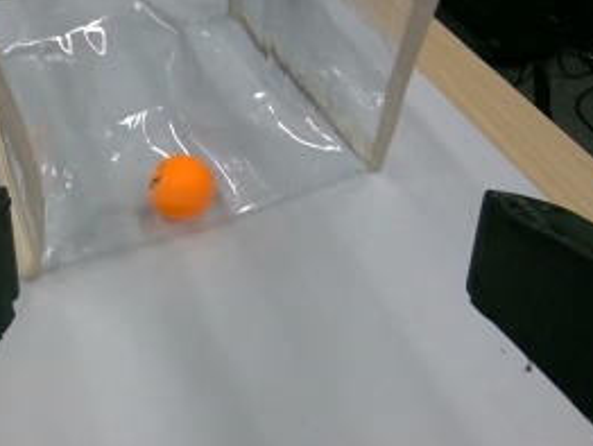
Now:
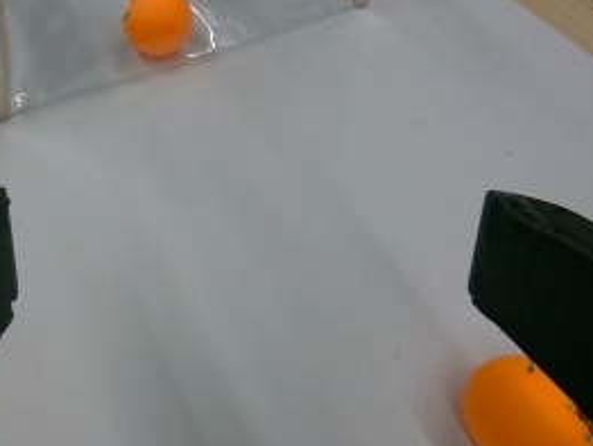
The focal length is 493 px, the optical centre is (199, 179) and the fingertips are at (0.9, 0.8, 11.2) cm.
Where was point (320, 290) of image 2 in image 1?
out of view
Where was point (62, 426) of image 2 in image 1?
out of view
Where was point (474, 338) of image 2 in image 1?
out of view
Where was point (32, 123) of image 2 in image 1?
[59, 283]
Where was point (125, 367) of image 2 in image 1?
out of view
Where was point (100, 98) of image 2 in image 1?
[124, 259]
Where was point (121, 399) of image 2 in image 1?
out of view
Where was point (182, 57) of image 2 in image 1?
[203, 222]
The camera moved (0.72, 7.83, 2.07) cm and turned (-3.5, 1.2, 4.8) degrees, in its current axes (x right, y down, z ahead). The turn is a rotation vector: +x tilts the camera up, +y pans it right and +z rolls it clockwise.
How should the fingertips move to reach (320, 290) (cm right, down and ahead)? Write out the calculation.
Match in image 1: out of view, so can't triangulate
Depth by eye ≈ 21.1 cm
Right of the camera = (x − centre x) × depth ÷ focal length = (320 − 199) × 21.1 ÷ 493 = 5.2 cm
Down from the camera = (y − centre y) × depth ÷ focal length = (290 − 179) × 21.1 ÷ 493 = 4.8 cm
Offset = (right, down, depth) − fingertips = (5.2, 4.8, 21.1) − (0.9, 0.8, 11.2) = (4.3, 4.0, 9.9) cm
Between the fingers? no
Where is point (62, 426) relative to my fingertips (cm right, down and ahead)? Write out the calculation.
Match in image 1: out of view, so can't triangulate
Depth by eye ≈ 17.8 cm
Right of the camera = (x − centre x) × depth ÷ focal length = (62 − 199) × 17.8 ÷ 493 = -4.9 cm
Down from the camera = (y − centre y) × depth ÷ focal length = (426 − 179) × 17.8 ÷ 493 = 8.9 cm
Offset = (right, down, depth) − fingertips = (-4.9, 8.9, 17.8) − (0.9, 0.8, 11.2) = (-5.8, 8.1, 6.6) cm
Between the fingers? no
